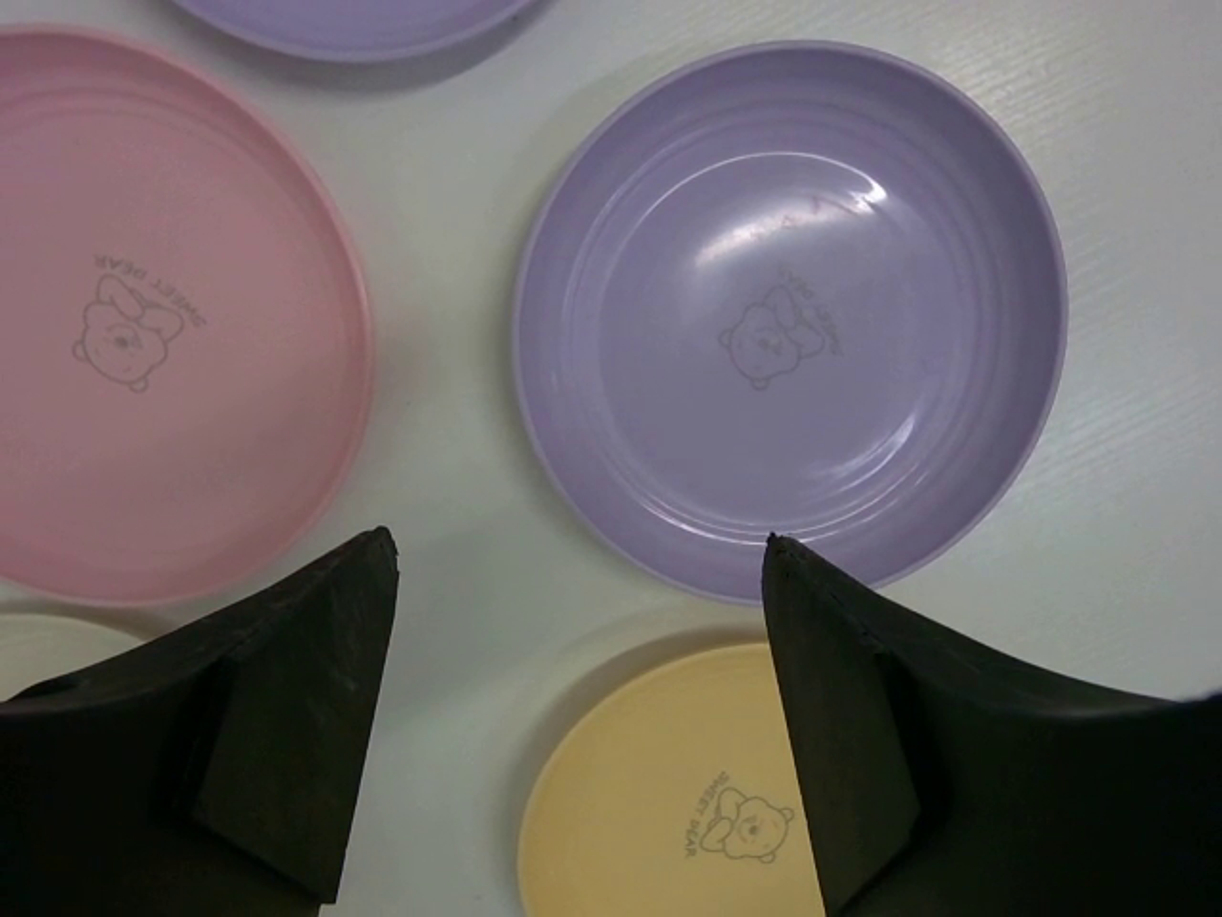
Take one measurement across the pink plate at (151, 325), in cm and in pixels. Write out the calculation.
True size: about 18.7 cm
Opposite edges: (186, 69), (186, 597)
Apparent size = 597 - 69 = 528 px
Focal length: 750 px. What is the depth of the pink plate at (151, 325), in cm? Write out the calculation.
Distance = focal length * true size / apparent size = 750 * 18.7 / 528 = 26.6 cm
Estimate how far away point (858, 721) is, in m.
0.09
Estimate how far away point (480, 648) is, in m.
0.31
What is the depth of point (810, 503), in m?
0.30
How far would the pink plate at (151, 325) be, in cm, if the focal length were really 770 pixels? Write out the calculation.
Distance = focal length * true size / apparent size = 770 * 18.7 / 528 = 27.3 cm
